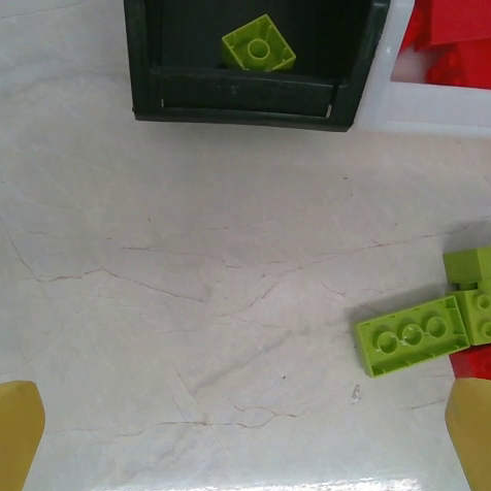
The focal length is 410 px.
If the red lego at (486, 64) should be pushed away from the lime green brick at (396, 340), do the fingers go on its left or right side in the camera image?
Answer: left
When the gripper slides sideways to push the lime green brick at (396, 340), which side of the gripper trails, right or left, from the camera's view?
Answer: left
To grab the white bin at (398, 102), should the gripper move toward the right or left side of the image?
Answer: right
